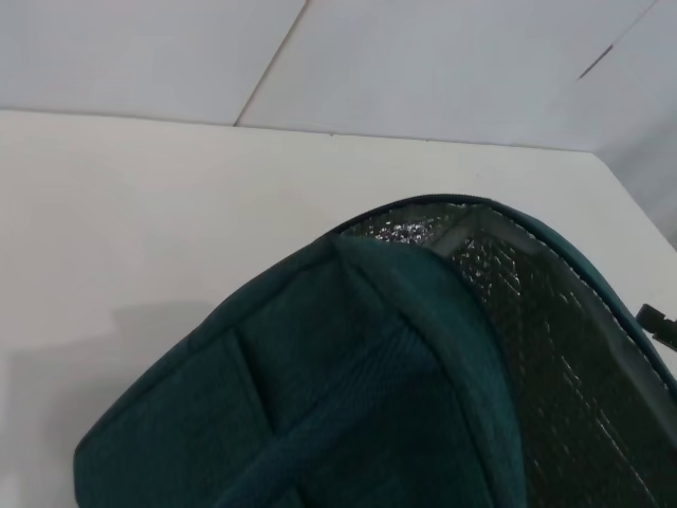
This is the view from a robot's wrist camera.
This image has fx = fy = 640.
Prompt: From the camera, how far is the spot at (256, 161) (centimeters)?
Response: 48.3

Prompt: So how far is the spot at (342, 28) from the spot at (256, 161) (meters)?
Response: 0.113

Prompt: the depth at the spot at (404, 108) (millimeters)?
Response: 577

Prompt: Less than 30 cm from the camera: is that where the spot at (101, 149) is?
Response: no

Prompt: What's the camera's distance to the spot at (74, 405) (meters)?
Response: 0.299

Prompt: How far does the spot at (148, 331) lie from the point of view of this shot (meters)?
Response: 0.343

